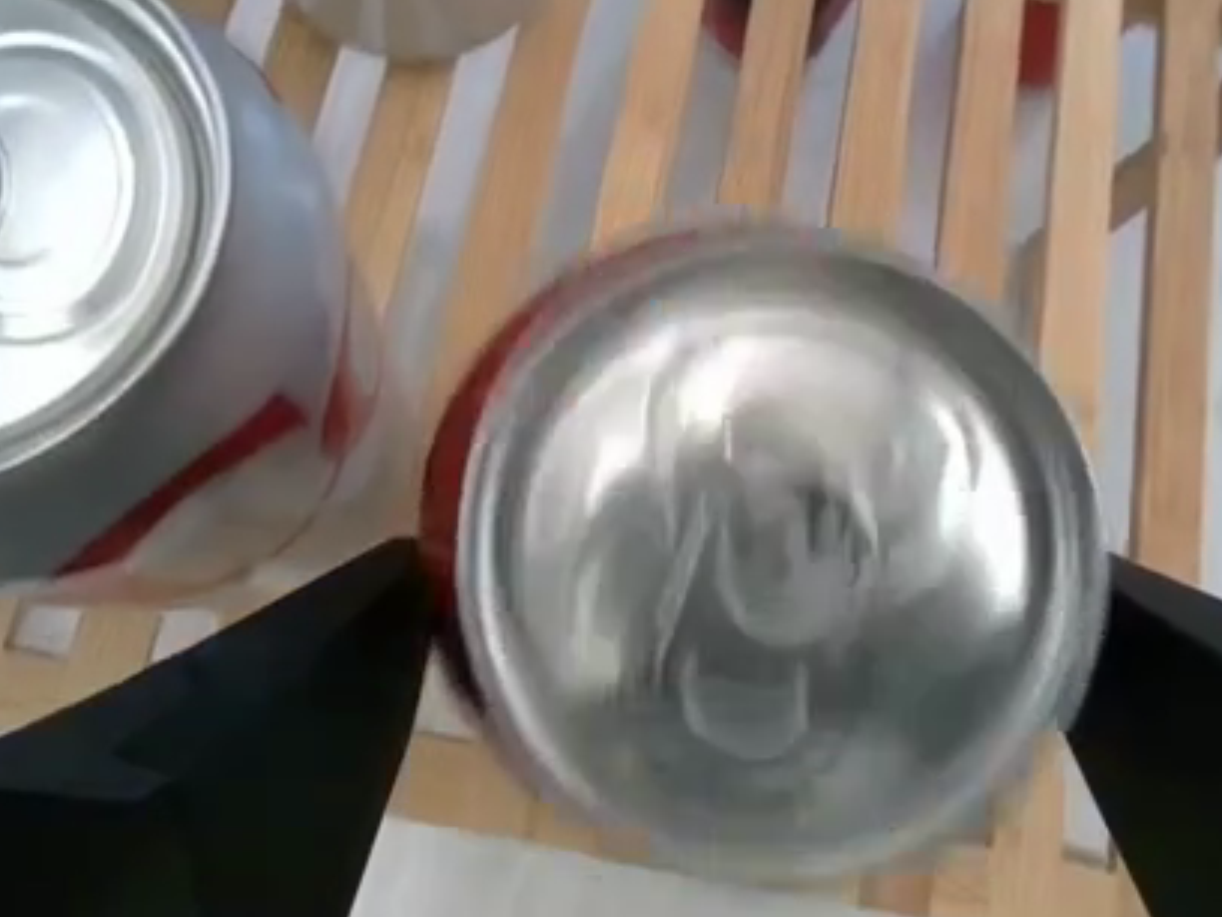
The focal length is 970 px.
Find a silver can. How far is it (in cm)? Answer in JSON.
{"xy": [765, 516], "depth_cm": 8.1}
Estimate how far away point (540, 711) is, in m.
0.079
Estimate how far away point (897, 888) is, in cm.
19.7
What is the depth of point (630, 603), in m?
0.080
